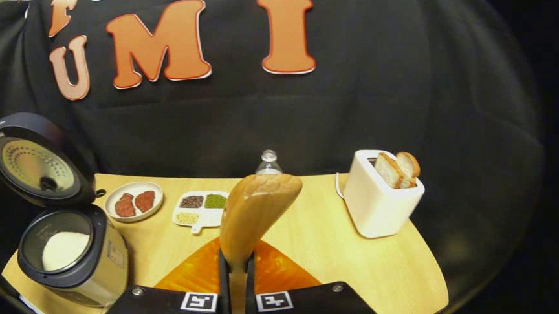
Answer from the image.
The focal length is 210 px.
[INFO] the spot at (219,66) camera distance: 55.1 centimetres
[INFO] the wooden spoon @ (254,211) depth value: 9.3 centimetres
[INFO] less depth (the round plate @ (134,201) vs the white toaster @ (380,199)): The white toaster
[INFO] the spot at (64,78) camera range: 43.1 centimetres
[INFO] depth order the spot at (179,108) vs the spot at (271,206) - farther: The spot at (179,108)
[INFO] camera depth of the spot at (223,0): 43.9 centimetres
